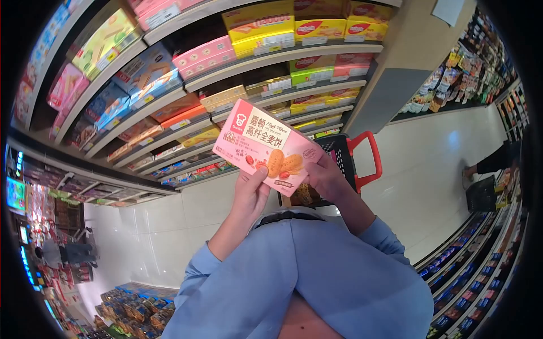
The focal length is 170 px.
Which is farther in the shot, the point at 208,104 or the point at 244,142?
the point at 208,104

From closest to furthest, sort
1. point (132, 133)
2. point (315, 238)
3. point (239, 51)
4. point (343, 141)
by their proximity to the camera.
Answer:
point (315, 238)
point (239, 51)
point (132, 133)
point (343, 141)

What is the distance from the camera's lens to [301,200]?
1106 millimetres

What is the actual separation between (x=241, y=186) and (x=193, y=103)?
1.720 ft

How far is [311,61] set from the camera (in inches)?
23.47

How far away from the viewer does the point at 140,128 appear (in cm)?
66.6

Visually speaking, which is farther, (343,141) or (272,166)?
(343,141)

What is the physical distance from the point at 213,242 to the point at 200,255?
5.6cm

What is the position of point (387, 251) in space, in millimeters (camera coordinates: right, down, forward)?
(278, 203, 305)

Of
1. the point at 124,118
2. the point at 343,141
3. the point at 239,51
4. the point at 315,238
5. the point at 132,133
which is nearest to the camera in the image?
the point at 315,238

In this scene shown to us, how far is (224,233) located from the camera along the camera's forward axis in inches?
14.06

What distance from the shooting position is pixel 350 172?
90.1cm

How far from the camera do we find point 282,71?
721 mm

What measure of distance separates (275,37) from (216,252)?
0.63m

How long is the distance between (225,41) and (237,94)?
27.7 cm

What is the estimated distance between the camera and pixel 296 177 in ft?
1.16

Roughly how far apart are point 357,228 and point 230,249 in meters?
0.29

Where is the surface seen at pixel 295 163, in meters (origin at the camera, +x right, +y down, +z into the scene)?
(0.050, -0.006, 0.345)

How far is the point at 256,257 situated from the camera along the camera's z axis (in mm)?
300

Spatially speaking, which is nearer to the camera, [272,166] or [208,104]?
[272,166]

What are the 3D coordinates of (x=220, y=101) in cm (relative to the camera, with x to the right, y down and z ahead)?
(-22.1, -28.4, 69.3)

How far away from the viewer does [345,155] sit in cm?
94.7

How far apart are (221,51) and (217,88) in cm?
22.0
